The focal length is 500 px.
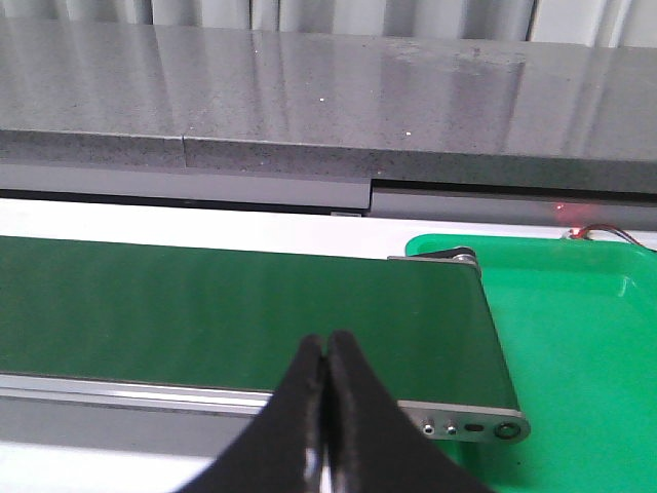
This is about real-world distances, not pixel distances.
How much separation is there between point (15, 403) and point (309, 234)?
0.328 metres

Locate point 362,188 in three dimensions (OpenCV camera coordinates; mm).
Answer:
(46, -56, 616)

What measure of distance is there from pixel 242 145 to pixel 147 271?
0.225 meters

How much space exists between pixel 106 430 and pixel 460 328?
25.9 centimetres

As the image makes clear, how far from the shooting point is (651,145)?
60.5 cm

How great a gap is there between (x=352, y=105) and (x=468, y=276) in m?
0.368

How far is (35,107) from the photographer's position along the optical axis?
0.657 meters

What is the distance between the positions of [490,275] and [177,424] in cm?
34.0

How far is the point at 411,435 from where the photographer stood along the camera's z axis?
0.073 meters

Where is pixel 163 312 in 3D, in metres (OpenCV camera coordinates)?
(-0.118, 0.057, 0.372)

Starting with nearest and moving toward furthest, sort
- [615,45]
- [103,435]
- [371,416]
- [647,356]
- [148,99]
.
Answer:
[371,416]
[103,435]
[647,356]
[148,99]
[615,45]

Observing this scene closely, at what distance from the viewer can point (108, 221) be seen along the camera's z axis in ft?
1.996

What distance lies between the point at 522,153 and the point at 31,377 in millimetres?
513

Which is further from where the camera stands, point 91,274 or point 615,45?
point 615,45

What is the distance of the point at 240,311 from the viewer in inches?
14.79

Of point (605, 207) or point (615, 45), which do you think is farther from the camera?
point (615, 45)

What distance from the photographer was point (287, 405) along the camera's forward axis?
0.270 ft

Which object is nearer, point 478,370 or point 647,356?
point 478,370

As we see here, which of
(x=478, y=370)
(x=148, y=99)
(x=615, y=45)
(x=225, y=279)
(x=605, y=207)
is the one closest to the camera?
(x=478, y=370)

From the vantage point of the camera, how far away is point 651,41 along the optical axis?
3.453 feet

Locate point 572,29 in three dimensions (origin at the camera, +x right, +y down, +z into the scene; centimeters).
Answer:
(50.9, -42.3, 105.1)

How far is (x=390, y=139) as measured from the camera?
1.984 feet

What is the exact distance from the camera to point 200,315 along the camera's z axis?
1.213 ft
